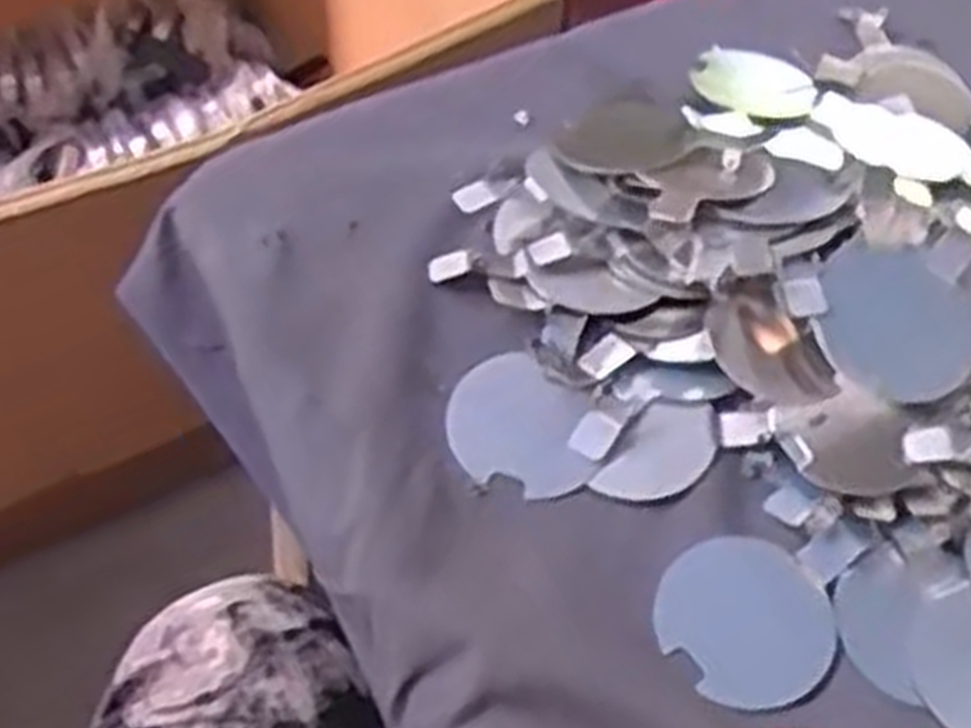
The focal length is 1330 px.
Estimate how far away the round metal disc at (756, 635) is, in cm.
42.4
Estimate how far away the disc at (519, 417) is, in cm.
46.0
